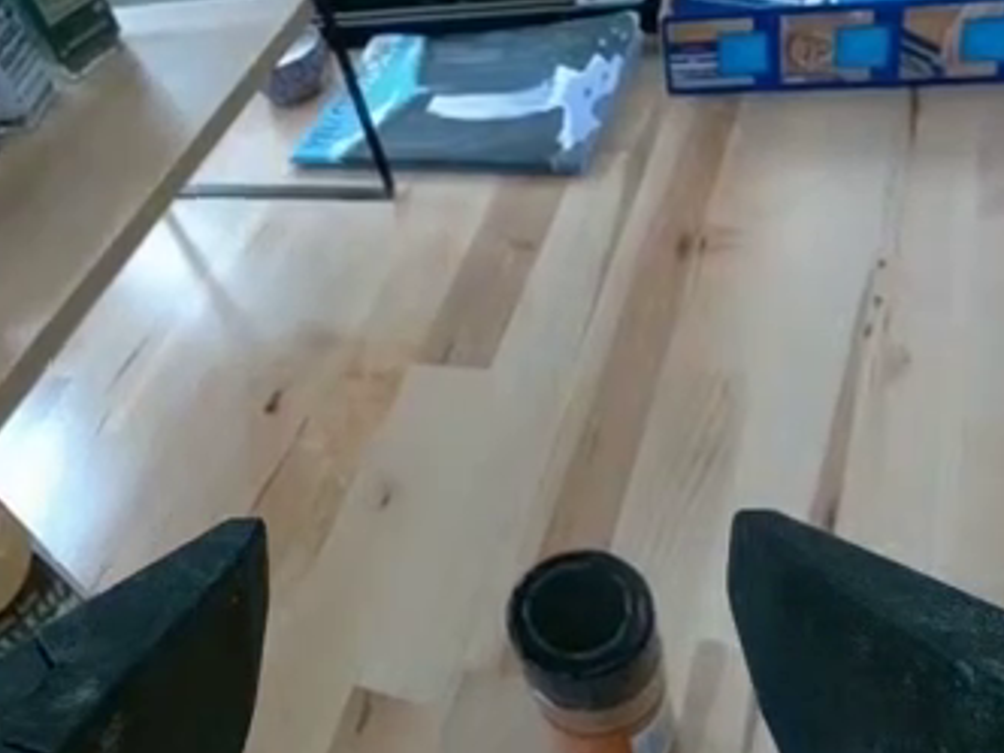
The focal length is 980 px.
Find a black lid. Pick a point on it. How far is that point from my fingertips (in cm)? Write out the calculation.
Where the fingertips would meet: pixel (488, 560), depth ≈ 11.0 cm
Black lid: pixel (594, 675), depth ≈ 28.4 cm
Ahead = object depth - fingertip depth = 28.4 - 11.0 = 17.4 cm
Right of the fingertips ≈ 4.7 cm
Down from the fingertips ≈ 6.4 cm
Distance = sqrt(ahead^2 + right^2 + down^2) = sqrt(17.4^2 + 4.7^2 + 6.4^2) = 19.1 cm
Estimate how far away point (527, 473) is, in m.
0.465
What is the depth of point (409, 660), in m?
0.415
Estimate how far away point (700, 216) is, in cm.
55.0
